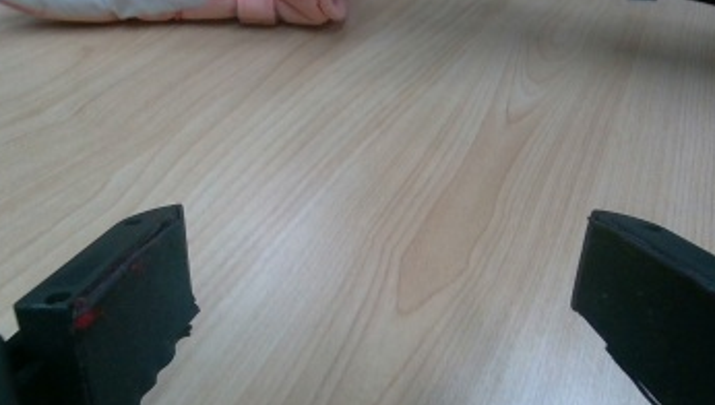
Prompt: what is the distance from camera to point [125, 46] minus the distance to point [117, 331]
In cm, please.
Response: Depth difference is 18.6 cm.

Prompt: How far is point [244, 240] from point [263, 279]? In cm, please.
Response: I'd say 1.9 cm.

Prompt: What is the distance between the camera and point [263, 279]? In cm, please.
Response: Close to 15.6 cm.

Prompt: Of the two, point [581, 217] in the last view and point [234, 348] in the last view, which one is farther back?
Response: My answer is point [581, 217] in the last view.

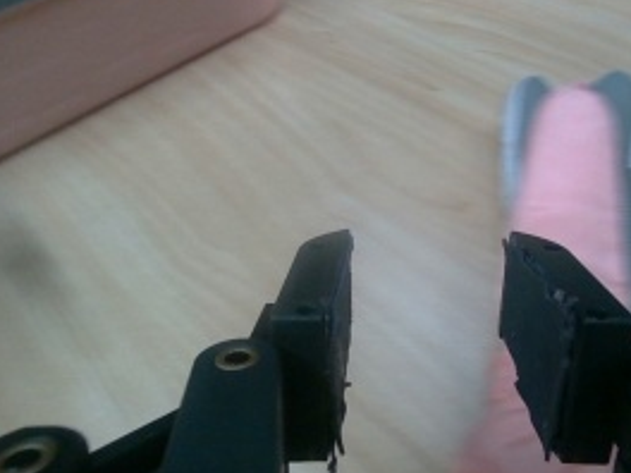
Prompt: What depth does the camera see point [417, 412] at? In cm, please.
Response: It's 18.1 cm away.

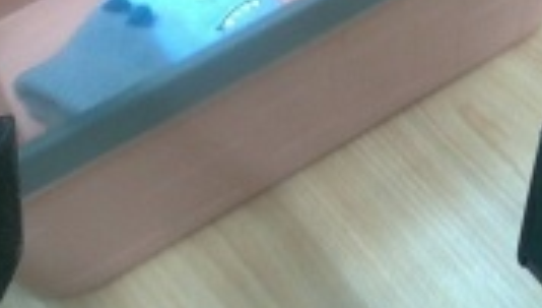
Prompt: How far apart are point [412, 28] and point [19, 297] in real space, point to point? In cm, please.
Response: The distance is about 17.2 cm.

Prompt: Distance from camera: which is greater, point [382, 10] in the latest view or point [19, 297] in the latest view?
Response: That would be point [19, 297] in the latest view.

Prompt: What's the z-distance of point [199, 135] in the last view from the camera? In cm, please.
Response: That's 20.3 cm.

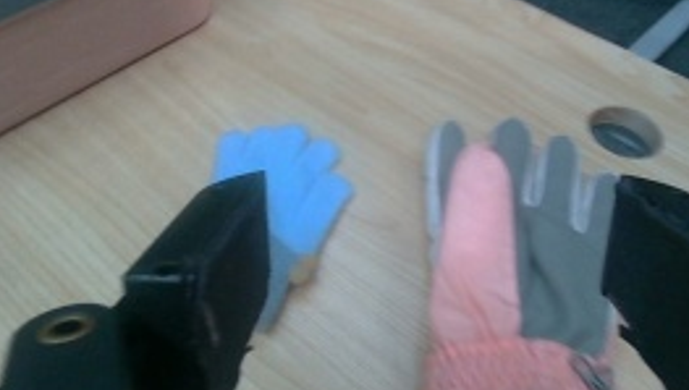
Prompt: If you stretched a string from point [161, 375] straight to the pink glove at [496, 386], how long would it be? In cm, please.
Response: Approximately 18.4 cm.

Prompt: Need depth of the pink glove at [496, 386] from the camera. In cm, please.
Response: The pink glove at [496, 386] sits about 22.7 cm away.

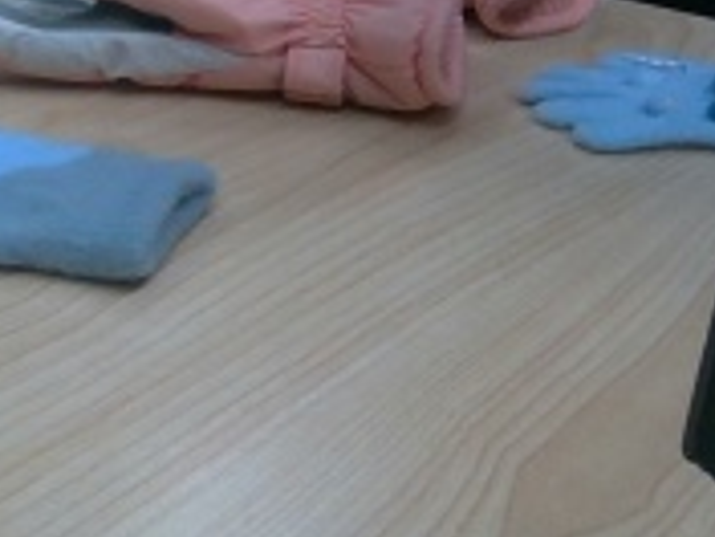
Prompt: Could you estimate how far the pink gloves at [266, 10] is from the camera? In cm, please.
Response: It's roughly 32.3 cm from the lens.

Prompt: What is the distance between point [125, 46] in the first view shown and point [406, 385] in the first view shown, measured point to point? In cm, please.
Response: My estimate is 23.9 cm.

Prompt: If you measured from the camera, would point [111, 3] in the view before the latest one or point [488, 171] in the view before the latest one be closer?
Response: It's point [488, 171] in the view before the latest one.

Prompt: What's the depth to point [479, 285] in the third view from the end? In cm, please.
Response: Looks like 22.3 cm.

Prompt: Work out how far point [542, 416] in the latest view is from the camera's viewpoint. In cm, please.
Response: Around 20.7 cm.

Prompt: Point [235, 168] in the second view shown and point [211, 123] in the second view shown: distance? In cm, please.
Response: 4.8 cm

